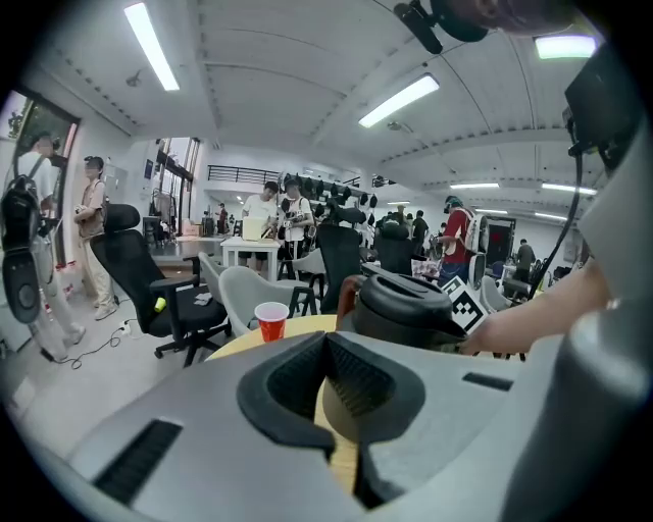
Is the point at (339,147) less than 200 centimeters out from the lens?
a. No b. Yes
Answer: a
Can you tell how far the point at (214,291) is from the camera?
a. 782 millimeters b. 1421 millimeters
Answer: a
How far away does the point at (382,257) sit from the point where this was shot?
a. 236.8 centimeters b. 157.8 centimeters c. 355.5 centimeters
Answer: b
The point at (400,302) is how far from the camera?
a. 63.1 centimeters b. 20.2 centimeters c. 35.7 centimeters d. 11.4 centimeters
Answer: d
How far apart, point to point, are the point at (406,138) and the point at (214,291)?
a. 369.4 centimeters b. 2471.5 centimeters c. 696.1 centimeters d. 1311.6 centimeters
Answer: a
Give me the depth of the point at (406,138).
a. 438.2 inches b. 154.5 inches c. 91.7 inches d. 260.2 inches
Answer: c
